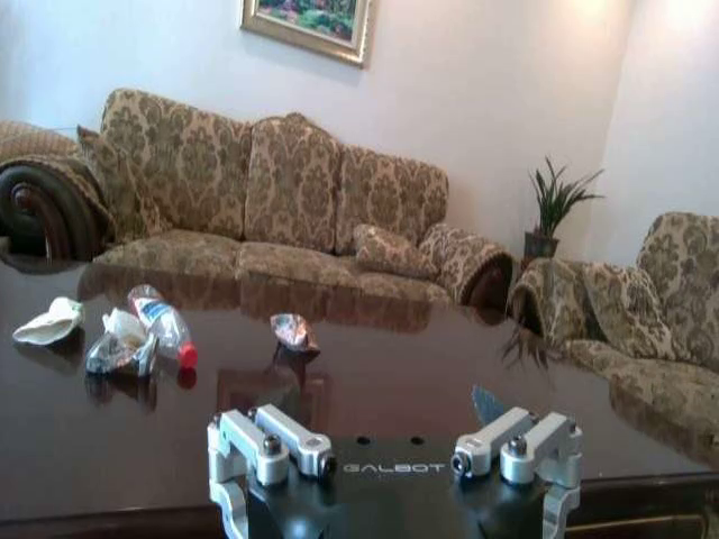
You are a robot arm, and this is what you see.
Seen from the camera, the spot at column 191, row 27 lies at a depth of 6.7 feet.
The depth at the spot at column 601, row 74 is 9.0 feet.
The distance of the spot at column 603, row 97 from the spot at column 601, row 74 is about 0.4 feet.
Out of the spot at column 416, row 144 and the spot at column 193, row 40, closest to the camera is the spot at column 193, row 40.
